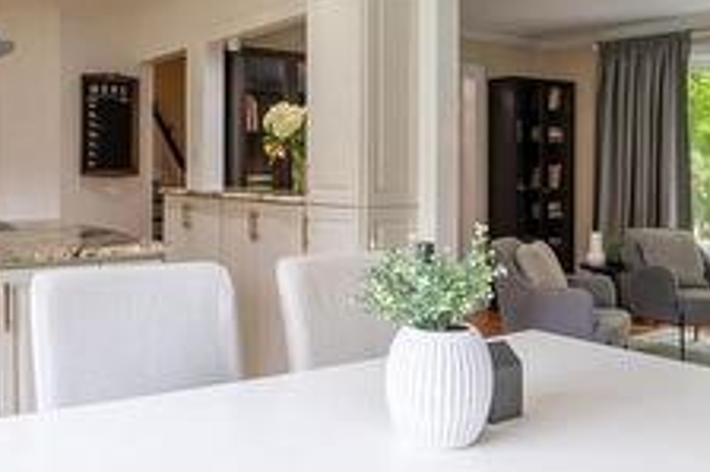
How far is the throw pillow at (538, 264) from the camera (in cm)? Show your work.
Edge pixels: (517, 244), (568, 287)
Actual span: about 36.5 cm
Span in pixels = sqrt((568 - 517)^2 + (287 - 244)^2) = 67 px
Focal length: about 760 px
Depth = focal length * actual span / span in pixels = 760 * 36.5 / 67 = 414.0 cm
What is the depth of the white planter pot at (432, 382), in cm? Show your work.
Edge pixels: (439, 330), (439, 452)
Actual span: about 19.2 cm
Span in pixels = 452 - 330 = 122 px
Depth = focal length * actual span / span in pixels = 760 * 19.2 / 122 = 119.6 cm
